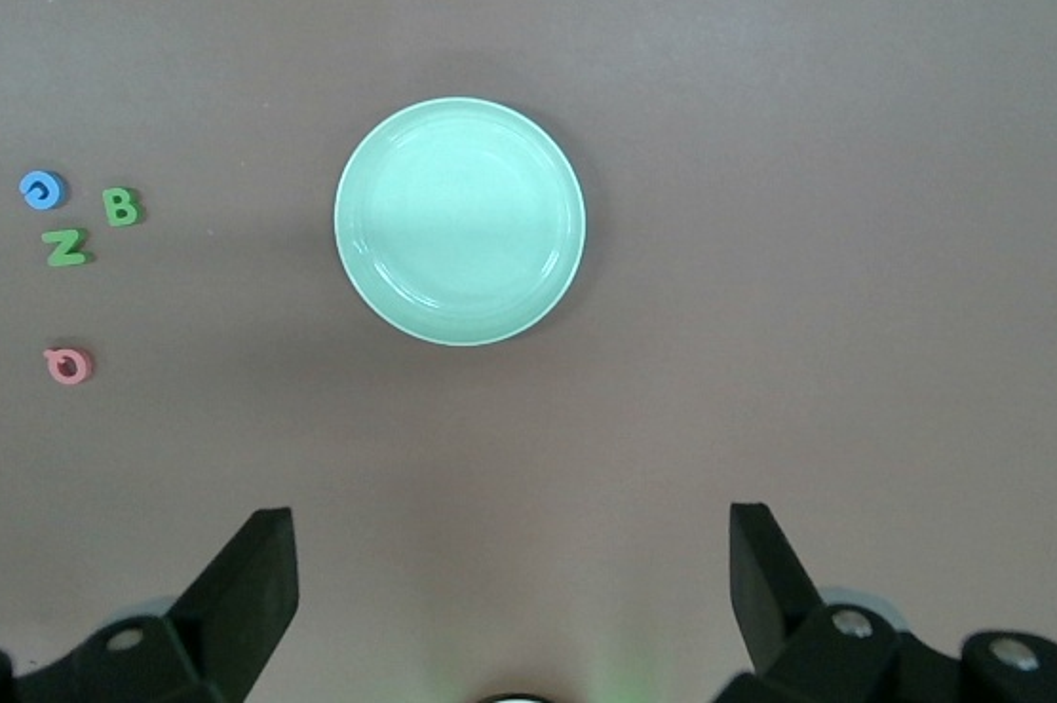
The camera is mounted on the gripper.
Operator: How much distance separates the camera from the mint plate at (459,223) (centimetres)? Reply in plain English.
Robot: The camera sees the mint plate at (459,223) at a depth of 60.2 cm.
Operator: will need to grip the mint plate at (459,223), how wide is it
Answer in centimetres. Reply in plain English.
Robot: The span of the mint plate at (459,223) from edge to edge is 19.8 cm.
